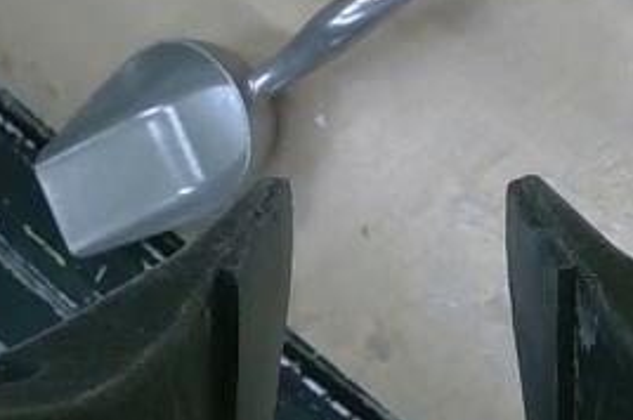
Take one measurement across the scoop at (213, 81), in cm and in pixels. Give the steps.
Real size: about 6.4 cm
Opposite edges: (170, 40), (273, 137)
Apparent size = sqrt((273 - 170)^2 + (137 - 40)^2) = 141 px
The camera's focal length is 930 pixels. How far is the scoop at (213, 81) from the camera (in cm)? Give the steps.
Depth = focal length * real size / apparent size = 930 * 6.4 / 141 = 42.2 cm
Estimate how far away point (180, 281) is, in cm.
9.9
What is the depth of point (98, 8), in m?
0.479
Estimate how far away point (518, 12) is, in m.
0.389
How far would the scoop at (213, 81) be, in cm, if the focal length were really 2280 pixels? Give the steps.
Depth = focal length * real size / apparent size = 2280 * 6.4 / 141 = 103.5 cm
